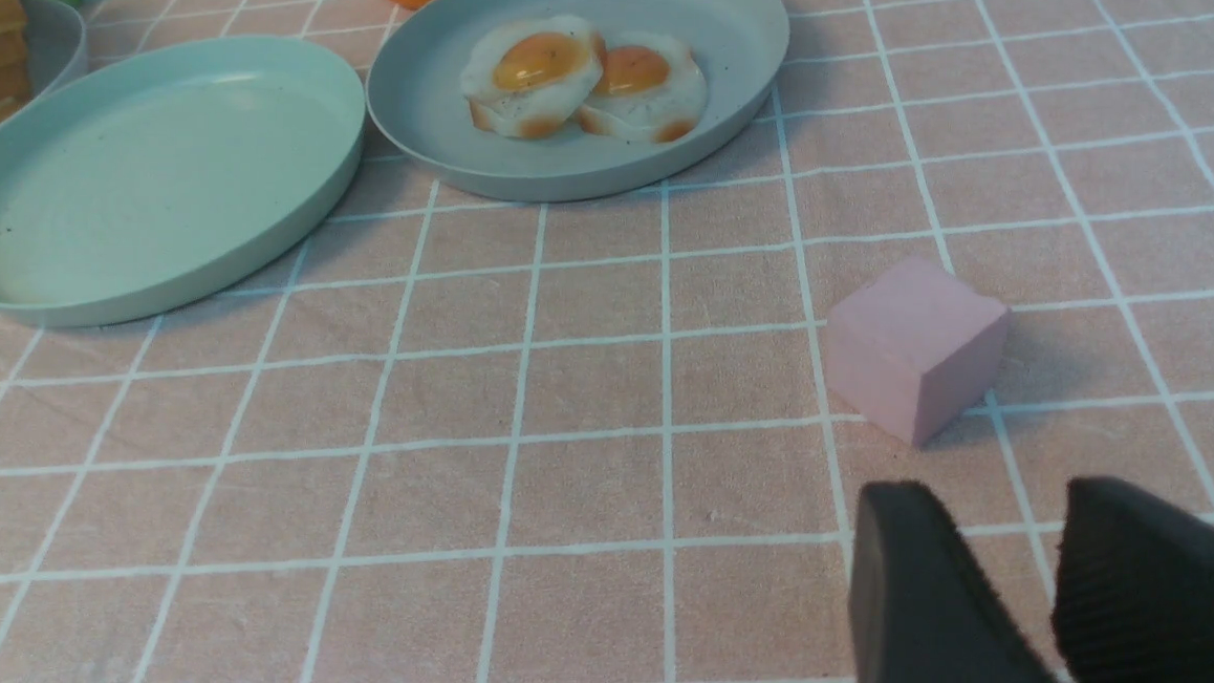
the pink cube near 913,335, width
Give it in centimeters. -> Close to 5.0 centimetres.
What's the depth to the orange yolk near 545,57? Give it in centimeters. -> That's 42.1 centimetres.
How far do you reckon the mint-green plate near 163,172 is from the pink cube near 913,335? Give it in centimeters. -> Just about 33.9 centimetres.
